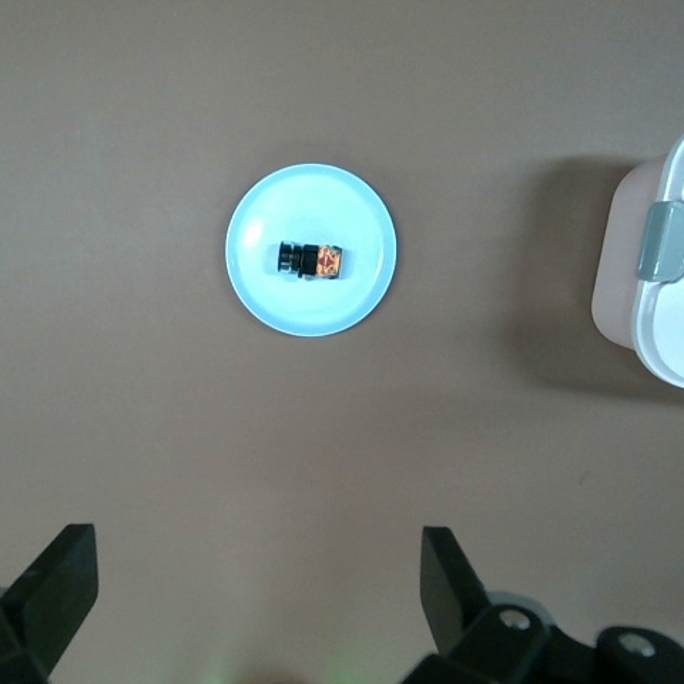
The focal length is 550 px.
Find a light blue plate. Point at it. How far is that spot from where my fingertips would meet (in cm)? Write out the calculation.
Where the fingertips would meet: at (259, 556), depth ≈ 16.4 cm
Light blue plate: at (307, 203), depth ≈ 60.5 cm
Forward = object depth - fingertip depth = 60.5 - 16.4 = 44.1 cm
Right of the fingertips ≈ 2.5 cm
Down from the fingertips ≈ -22.1 cm
Distance = √(forward² + right² + down²) = √(44.1² + 2.5² + (-22.1)²) = 49.4 cm
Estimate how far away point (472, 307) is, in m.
0.62
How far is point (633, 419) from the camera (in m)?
0.63
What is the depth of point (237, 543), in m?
0.68
